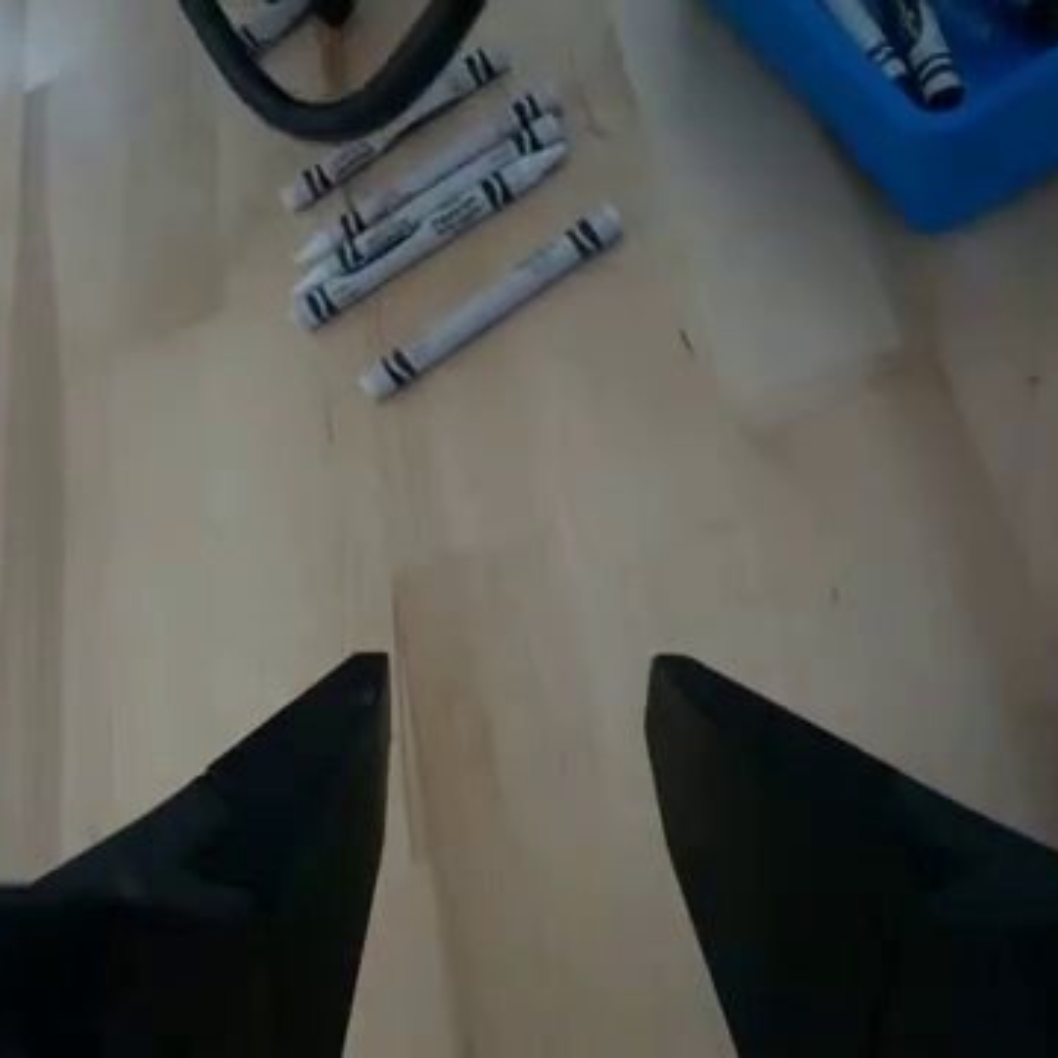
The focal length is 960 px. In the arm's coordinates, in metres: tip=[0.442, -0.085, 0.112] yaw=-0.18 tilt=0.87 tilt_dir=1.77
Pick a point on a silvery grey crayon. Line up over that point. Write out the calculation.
Silvery grey crayon: at (595, 233)
Going straight down, the gripper lands at: (697, 831)
Gap right in the image ≈ -0.008 m
Gap up in the image ≈ 0.155 m
Image right, in the arm's axes = (cos(yaw), sin(yaw)) = (cos(-0.18), sin(-0.18)) = (0.984, -0.179)
Image up, in the arm's axes = (-sin(yaw), cos(yaw)) = (0.179, 0.984)
Move = gap right · image right + gap up · image up = -0.008 · (0.984, -0.179) + 0.155 · (0.179, 0.984) = (0.020, 0.154) m
Target = tip + move = (0.442, -0.085) + (0.020, 0.154) = (0.462, 0.069) m
Length of the move = √(0.020² + 0.154²) = 0.155 m
Lined up already (within 0.02 m)? 0.155 ≥ 0.02, so no
